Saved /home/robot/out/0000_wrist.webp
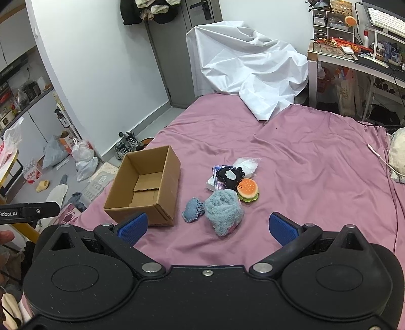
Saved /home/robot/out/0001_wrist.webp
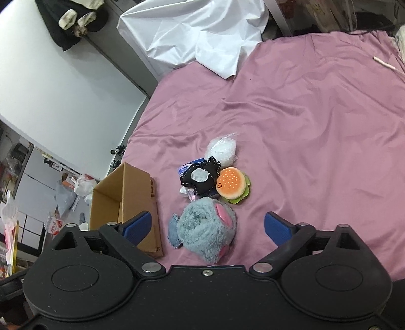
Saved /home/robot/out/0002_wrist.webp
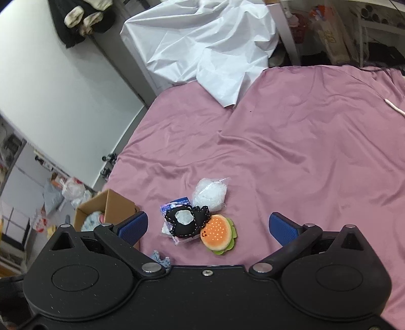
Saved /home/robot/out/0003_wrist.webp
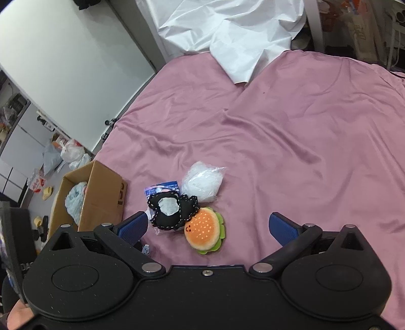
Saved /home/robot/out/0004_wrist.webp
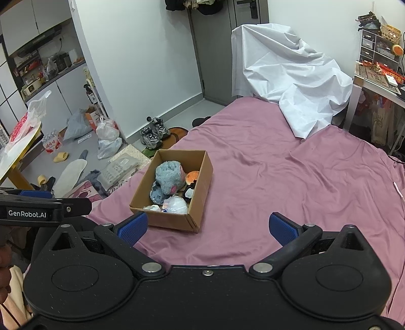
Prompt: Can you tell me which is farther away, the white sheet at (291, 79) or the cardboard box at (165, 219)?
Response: the white sheet

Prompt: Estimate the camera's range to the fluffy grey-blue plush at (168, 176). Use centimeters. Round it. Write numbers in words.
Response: forty-nine centimetres

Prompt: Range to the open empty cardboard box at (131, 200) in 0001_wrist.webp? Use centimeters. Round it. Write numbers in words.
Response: thirty-four centimetres

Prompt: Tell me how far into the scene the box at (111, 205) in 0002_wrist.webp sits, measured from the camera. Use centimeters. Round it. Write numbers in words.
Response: thirty-three centimetres

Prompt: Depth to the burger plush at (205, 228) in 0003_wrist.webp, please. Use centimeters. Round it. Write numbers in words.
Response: twenty-three centimetres

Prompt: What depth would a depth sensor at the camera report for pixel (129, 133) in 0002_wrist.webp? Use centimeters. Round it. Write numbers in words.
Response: one hundred fifty-seven centimetres

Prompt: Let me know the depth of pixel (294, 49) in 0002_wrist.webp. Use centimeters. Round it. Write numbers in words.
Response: fifty-five centimetres

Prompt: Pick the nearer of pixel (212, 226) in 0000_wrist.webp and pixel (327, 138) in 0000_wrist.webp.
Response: pixel (212, 226) in 0000_wrist.webp

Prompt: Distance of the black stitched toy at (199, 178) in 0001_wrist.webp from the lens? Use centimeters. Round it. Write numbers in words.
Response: thirty centimetres

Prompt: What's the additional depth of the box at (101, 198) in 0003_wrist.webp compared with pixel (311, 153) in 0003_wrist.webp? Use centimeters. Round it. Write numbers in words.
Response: six centimetres

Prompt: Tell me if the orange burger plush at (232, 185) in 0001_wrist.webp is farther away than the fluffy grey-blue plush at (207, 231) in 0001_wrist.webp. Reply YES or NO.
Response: YES

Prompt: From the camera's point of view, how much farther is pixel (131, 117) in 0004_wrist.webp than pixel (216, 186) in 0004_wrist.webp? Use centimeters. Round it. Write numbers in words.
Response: ninety-one centimetres

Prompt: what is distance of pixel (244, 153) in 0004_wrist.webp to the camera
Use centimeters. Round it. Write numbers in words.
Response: fifty-eight centimetres

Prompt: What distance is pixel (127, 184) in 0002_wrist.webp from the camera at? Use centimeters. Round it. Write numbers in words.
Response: forty-eight centimetres

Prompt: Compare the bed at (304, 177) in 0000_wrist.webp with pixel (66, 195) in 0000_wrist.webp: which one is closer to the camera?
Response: the bed at (304, 177) in 0000_wrist.webp

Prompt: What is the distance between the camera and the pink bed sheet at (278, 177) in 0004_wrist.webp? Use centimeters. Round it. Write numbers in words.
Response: fifty centimetres

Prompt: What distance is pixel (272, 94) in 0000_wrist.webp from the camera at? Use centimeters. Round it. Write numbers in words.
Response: seventy-seven centimetres

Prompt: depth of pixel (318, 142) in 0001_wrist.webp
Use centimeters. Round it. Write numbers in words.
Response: twenty-six centimetres

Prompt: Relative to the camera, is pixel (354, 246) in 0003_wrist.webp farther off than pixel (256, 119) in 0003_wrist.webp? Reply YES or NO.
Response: NO

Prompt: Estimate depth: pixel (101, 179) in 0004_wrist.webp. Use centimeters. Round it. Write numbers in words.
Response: one hundred twenty centimetres

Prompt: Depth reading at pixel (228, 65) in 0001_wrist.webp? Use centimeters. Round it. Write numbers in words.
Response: forty-seven centimetres

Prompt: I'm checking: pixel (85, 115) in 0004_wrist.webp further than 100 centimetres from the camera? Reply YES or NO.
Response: YES

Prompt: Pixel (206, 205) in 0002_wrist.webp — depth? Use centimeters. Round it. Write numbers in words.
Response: twenty-nine centimetres

